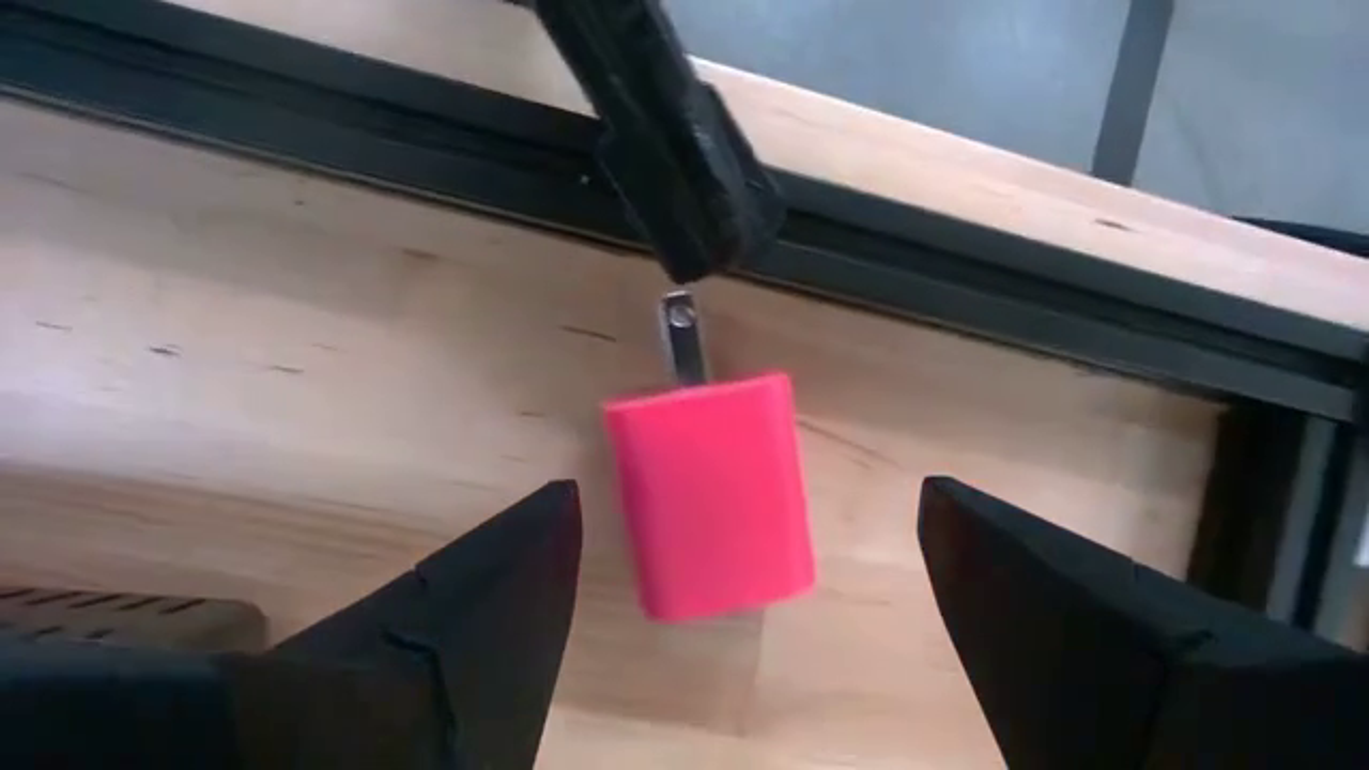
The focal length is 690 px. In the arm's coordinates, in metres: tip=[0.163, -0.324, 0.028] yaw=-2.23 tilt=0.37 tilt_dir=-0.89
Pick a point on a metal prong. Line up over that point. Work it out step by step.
Metal prong: at (683, 343)
Spot straight below the gripper: (752, 491)
Gap right in the image ≈ -0.011 m
Gap up in the image ≈ 0.027 m
Image right, in the arm's axes = (cos(yaw), sin(yaw)) = (cos(-2.23), sin(-2.23)) = (-0.612, -0.790)
Image up, in the arm's axes = (-sin(yaw), cos(yaw)) = (0.790, -0.612)
Move = gap right · image right + gap up · image up = -0.011 · (-0.612, -0.790) + 0.027 · (0.790, -0.612) = (0.028, -0.008) m
Goal = tip + move = (0.163, -0.324) + (0.028, -0.008) = (0.191, -0.332) m
Distance to move = √(0.028² + (-0.008)²) = 0.029 m
Already lined up (within 0.02 m)? 0.029 ≥ 0.02, so no
